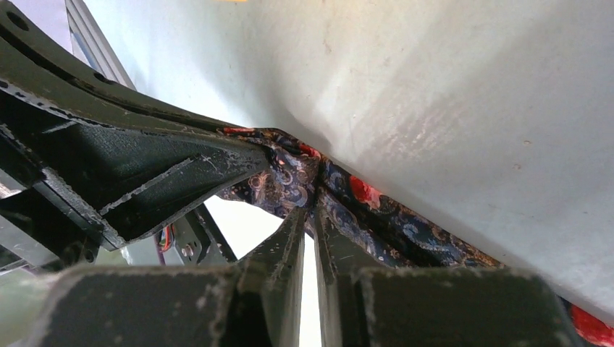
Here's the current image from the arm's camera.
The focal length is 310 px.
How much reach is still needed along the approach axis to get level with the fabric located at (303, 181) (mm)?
Around 15 mm forward.
